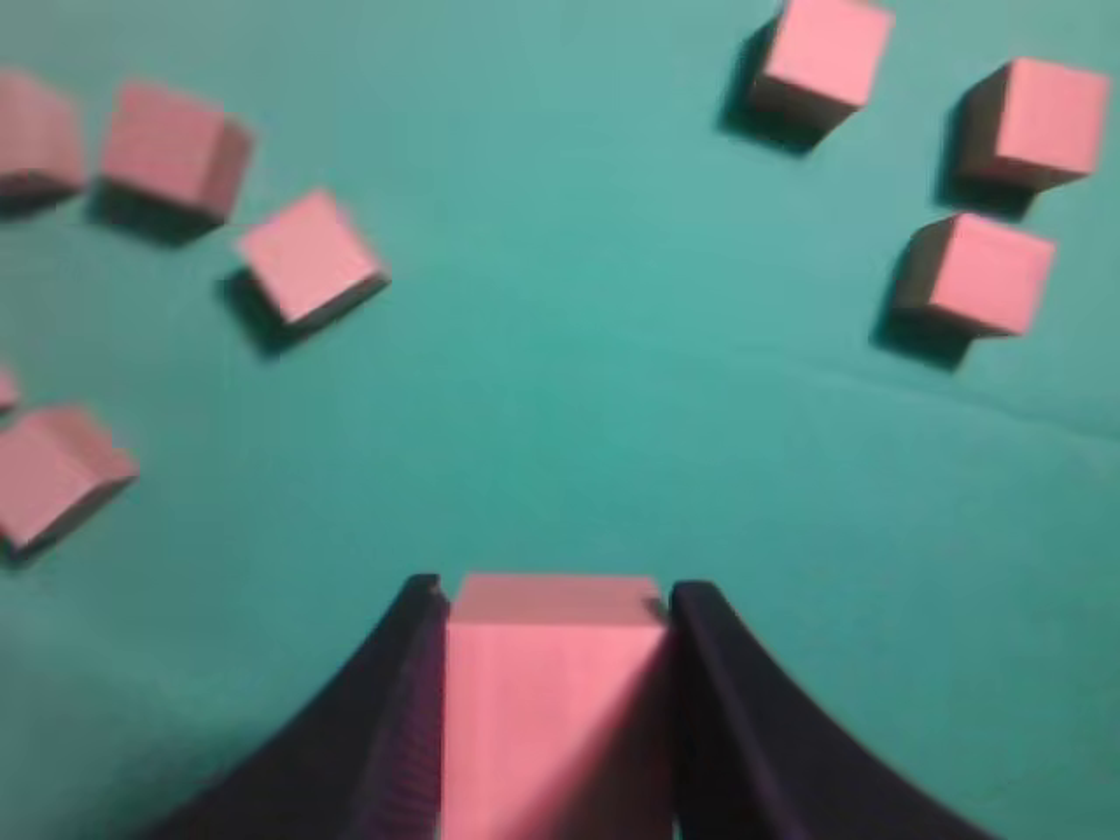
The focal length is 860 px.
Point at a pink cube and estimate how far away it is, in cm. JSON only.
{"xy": [181, 153], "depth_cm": 25.7}
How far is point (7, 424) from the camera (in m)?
0.280
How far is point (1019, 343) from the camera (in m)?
0.290
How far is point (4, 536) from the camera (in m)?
0.280
